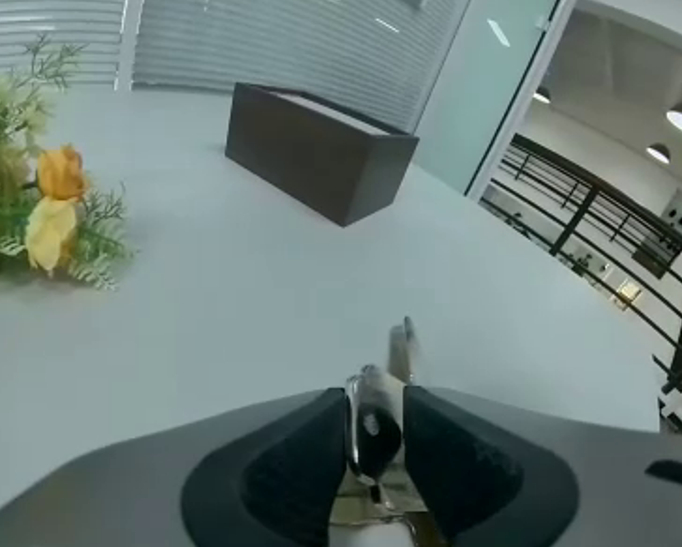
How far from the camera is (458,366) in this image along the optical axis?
183mm

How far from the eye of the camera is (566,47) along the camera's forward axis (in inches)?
110.26

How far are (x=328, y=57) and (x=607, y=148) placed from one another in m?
6.00

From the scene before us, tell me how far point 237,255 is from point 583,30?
210.14 inches

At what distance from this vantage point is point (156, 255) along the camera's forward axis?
18.6 cm

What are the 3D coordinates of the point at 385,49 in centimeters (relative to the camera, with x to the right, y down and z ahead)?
(13.9, -78.9, 81.9)

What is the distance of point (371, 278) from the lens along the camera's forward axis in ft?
0.77

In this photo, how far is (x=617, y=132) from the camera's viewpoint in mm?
3076

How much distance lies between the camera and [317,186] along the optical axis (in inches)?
11.18

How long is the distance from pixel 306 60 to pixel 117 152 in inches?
26.64

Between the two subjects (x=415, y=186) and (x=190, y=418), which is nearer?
(x=190, y=418)

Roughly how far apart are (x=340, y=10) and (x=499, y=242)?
0.82m

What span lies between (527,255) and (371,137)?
32.3cm

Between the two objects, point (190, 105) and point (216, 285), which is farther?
point (190, 105)

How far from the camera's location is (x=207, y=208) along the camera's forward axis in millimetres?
246

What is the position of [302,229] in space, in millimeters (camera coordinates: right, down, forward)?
(-37, -41, 264)

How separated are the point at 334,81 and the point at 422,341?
92.6 centimetres

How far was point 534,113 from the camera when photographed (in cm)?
434.6

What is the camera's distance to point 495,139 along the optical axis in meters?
1.73

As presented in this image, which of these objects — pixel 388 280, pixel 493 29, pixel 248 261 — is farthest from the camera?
pixel 493 29

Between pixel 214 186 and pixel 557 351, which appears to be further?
pixel 214 186

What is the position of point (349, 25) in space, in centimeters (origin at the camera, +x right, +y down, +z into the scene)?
(0.8, -76.7, 69.6)

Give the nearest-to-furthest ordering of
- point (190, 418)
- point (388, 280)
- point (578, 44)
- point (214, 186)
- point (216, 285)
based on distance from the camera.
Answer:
1. point (190, 418)
2. point (216, 285)
3. point (388, 280)
4. point (214, 186)
5. point (578, 44)
